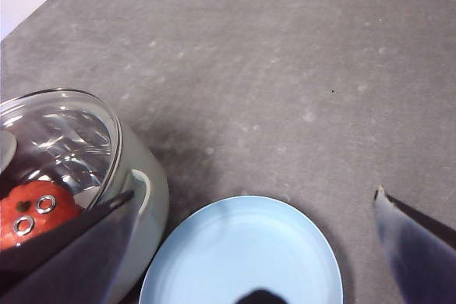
<question>To tap the pumpkin @ column 27, row 210 on the edge nearest to the gripper, which edge should the gripper aim for, right or left as seen by the camera? Return JSON.</question>
<answer>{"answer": "right"}</answer>
<question>Suppose two grippers wait at opposite side edges of the image. Which one, right or left, has the shorter reach to the pumpkin @ column 27, row 210? Return JSON.</question>
<answer>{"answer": "left"}</answer>
